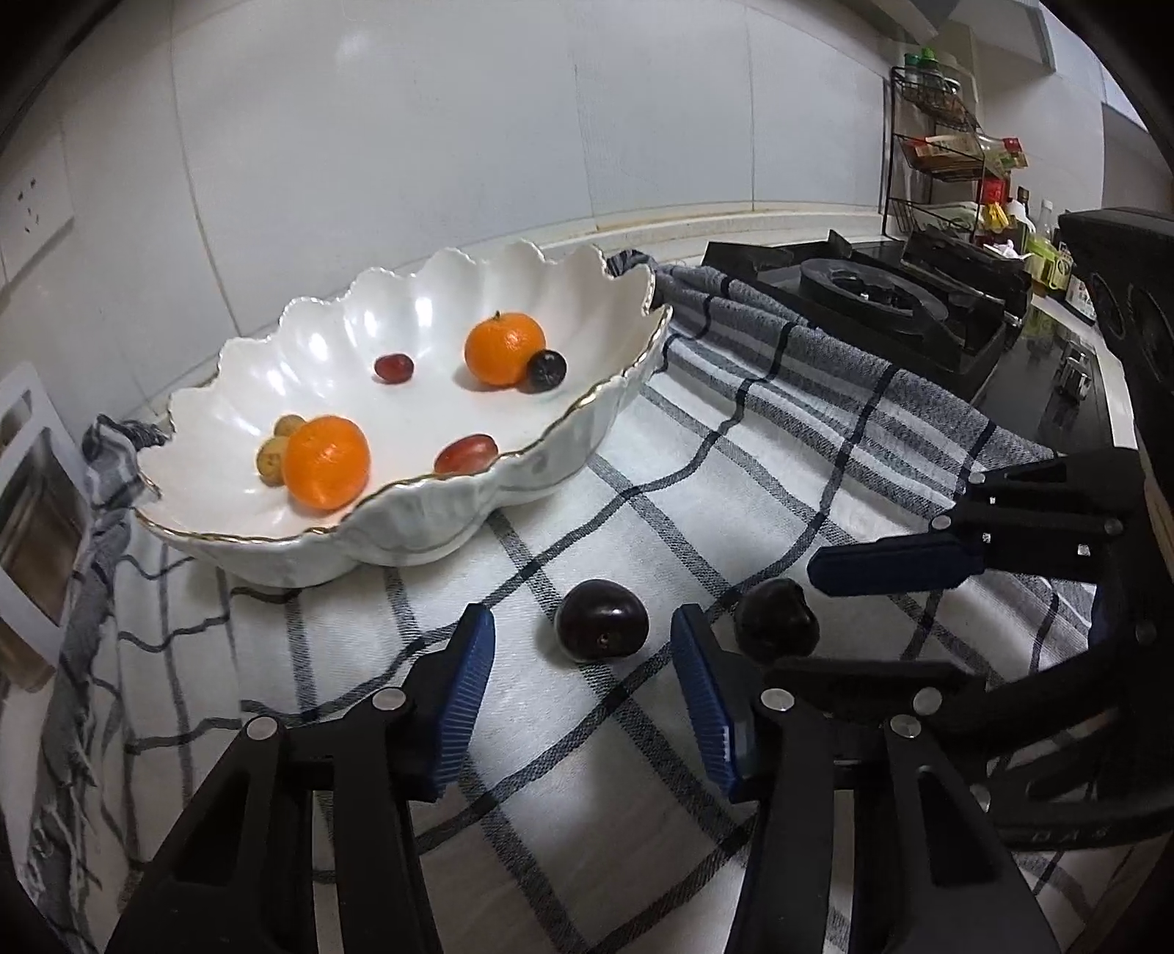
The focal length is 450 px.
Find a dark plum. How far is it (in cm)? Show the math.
Position in the image: (601, 621)
Opposite edges: (554, 624), (646, 613)
Apparent size = √((646 - 554)² + (624 - 613)²) = 93 px
Physical size ≈ 2.9 cm
Distance from the camera = focal length × physical size / apparent size = 450 × 2.9 / 93 = 14.0 cm
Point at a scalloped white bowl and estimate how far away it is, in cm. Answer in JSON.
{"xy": [213, 508], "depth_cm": 15.9}
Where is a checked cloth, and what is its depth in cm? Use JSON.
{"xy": [580, 833], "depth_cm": 10.1}
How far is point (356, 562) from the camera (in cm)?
13.4
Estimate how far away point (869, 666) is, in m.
0.085
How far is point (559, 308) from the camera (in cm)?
26.9
